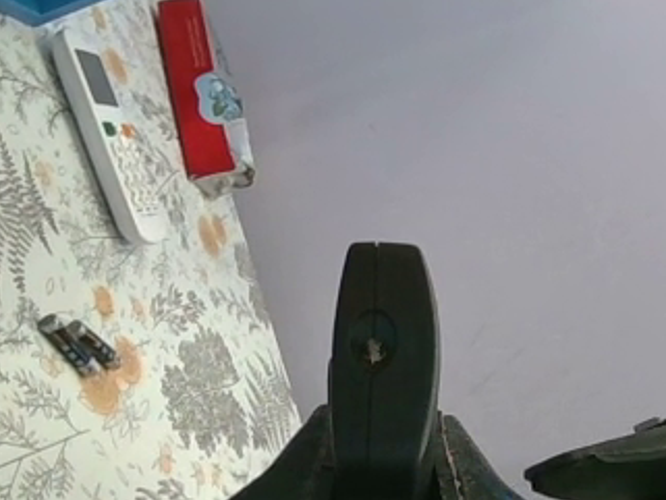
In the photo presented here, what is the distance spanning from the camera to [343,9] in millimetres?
897

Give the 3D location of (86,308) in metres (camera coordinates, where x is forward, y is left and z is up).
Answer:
(0.479, 0.141, -0.034)

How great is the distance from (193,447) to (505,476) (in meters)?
0.391

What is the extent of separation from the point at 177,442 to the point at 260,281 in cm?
37.5

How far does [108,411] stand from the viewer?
18.11 inches

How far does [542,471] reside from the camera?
176 millimetres

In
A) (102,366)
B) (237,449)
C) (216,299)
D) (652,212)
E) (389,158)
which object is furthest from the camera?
(389,158)

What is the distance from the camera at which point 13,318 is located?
1.333 feet

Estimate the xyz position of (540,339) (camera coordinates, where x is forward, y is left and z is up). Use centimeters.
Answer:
(81.7, -21.3, -9.1)

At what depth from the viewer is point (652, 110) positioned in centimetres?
80.8

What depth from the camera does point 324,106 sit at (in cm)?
89.3

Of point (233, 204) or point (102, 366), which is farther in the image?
point (233, 204)

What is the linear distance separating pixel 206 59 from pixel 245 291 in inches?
8.45

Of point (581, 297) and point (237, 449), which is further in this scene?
point (581, 297)

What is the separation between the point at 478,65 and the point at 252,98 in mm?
246

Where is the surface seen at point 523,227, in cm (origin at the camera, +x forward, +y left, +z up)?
(83.1, -19.7, 2.3)

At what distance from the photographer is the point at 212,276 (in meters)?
0.709

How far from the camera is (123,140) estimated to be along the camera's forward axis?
56.0 centimetres

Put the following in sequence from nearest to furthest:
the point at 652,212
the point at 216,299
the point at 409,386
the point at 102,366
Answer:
the point at 409,386, the point at 102,366, the point at 216,299, the point at 652,212

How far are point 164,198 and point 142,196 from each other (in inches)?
4.04

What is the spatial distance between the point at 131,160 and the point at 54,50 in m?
0.081

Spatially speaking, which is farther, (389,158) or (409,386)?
(389,158)

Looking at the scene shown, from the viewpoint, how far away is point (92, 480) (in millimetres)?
419
